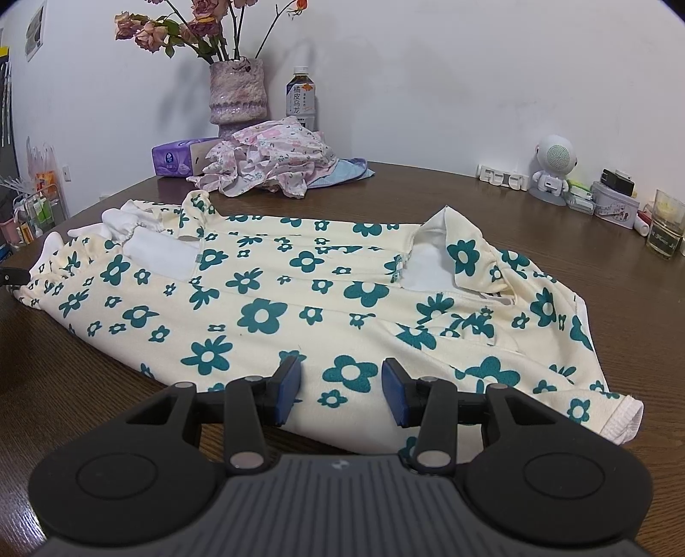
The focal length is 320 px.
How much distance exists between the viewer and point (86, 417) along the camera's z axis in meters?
0.133

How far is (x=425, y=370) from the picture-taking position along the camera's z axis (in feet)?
0.532

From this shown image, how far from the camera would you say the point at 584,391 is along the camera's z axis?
4.91 inches

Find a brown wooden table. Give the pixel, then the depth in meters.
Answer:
[428, 205], 0.421 meters

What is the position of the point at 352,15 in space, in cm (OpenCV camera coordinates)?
(2.2, -58.5, 49.6)

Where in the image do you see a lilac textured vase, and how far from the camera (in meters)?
[236, 92], 0.562 meters

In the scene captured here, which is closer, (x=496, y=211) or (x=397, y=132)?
(x=496, y=211)

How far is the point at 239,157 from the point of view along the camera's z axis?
1.588 ft

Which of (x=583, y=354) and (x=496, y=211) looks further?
(x=496, y=211)

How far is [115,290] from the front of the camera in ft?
0.707

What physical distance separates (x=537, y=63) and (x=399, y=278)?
58.5 centimetres

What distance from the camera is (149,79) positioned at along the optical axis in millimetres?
718

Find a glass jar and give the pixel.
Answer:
[664,225]

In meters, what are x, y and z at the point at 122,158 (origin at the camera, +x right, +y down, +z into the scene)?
(-0.825, -0.493, 0.922)

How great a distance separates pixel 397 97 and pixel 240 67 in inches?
13.33

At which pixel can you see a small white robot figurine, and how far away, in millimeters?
[553, 171], 485 millimeters

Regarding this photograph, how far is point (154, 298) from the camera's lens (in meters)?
0.217

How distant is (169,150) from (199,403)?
628mm

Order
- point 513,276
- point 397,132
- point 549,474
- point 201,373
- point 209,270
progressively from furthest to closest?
point 397,132 > point 209,270 > point 513,276 > point 201,373 > point 549,474

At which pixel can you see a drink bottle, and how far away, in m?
(300, 99), 0.574 m

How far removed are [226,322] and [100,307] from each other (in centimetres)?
10.9

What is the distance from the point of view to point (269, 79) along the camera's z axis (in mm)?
633

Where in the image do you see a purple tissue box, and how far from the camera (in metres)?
(173, 158), 0.538 metres
